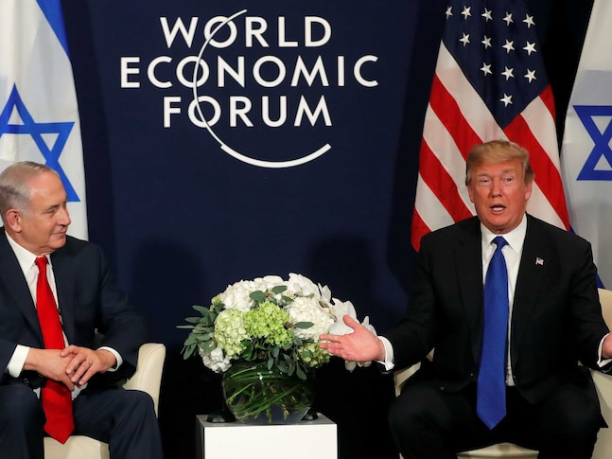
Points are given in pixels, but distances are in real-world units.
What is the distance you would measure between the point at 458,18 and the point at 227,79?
118 cm

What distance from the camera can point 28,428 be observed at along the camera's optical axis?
6639mm

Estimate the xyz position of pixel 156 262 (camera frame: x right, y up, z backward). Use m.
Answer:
(-0.72, -0.16, -9.83)

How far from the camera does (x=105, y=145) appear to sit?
9713 mm

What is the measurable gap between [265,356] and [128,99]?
9.55 feet

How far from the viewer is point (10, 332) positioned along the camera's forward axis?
7264mm

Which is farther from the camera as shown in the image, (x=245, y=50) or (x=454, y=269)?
(x=245, y=50)

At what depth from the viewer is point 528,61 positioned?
369 inches

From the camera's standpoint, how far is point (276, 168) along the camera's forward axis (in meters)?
9.83

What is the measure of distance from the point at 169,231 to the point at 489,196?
272 cm

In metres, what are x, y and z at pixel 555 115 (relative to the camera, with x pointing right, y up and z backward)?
(1.23, 0.56, -10.05)

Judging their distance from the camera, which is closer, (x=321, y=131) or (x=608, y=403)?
(x=608, y=403)

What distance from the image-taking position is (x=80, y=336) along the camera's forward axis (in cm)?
759

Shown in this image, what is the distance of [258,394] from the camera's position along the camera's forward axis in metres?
7.10

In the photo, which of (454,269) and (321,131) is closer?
(454,269)

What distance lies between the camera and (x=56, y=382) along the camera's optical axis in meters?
7.20

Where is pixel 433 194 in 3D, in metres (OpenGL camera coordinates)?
(0.58, 0.16, -9.33)

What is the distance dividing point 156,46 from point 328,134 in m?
0.93

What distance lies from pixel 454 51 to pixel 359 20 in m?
0.71

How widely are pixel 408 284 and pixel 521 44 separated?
1.37 metres

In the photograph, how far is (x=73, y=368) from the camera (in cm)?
697
